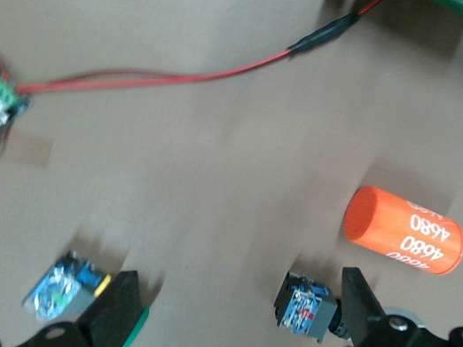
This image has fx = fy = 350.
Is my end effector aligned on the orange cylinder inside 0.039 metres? no
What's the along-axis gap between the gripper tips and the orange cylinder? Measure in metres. 0.082 metres
